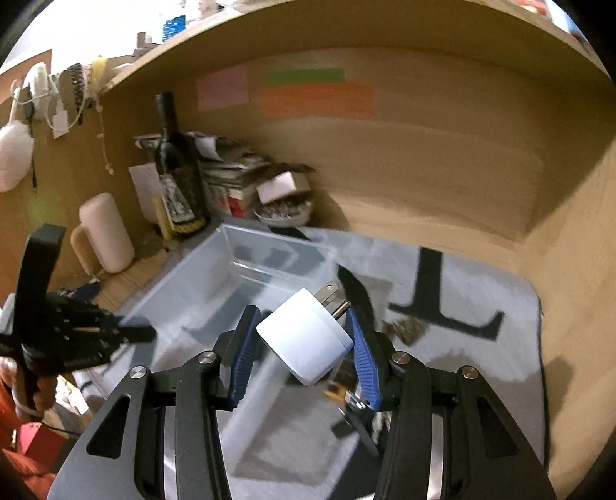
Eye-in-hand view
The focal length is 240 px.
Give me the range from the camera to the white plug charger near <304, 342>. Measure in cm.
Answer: About 10 centimetres.
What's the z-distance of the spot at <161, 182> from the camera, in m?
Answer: Estimated at 0.33 metres.
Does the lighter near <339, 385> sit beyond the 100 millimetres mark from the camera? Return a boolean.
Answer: True
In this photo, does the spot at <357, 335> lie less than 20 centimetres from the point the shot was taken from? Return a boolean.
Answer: True
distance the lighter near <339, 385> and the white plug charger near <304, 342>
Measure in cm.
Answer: It's about 14 centimetres.
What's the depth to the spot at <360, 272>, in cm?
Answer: Estimated at 34 centimetres.
